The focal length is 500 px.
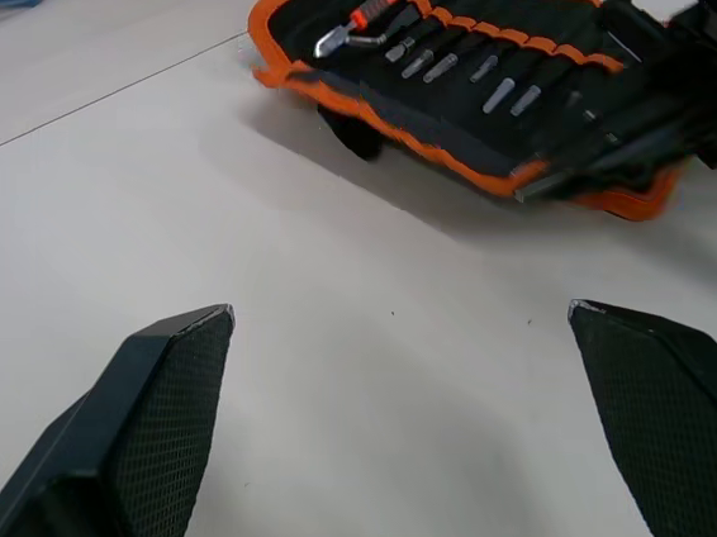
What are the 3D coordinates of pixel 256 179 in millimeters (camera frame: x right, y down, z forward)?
(-42, -37, 205)

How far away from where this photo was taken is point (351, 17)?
26.0 centimetres

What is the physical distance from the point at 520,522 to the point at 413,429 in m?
0.035

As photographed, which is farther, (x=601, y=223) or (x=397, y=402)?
(x=601, y=223)

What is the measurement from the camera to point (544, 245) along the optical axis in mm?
182

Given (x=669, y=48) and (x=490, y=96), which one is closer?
(x=669, y=48)

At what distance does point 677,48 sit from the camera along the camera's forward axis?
145 millimetres

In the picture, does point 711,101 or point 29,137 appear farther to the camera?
point 29,137

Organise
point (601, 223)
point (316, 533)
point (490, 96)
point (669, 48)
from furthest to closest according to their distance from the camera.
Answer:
1. point (490, 96)
2. point (601, 223)
3. point (669, 48)
4. point (316, 533)

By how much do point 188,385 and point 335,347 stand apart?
81 mm

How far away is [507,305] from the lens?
0.165 metres

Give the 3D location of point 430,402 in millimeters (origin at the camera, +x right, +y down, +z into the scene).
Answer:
(21, 38, 143)

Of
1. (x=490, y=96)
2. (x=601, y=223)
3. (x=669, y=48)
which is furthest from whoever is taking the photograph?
(x=490, y=96)

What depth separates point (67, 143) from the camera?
0.220 m

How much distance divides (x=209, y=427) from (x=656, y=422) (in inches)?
2.82

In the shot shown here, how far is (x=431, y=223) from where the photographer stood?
19.0 centimetres

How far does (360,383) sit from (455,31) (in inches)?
8.21

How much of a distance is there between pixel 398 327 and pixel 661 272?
95mm

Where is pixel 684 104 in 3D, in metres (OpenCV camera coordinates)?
(0.095, -0.048, 0.144)

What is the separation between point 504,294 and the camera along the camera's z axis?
168 millimetres

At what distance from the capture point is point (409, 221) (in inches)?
7.51

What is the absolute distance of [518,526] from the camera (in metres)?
0.120

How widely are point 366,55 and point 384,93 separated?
0.036m
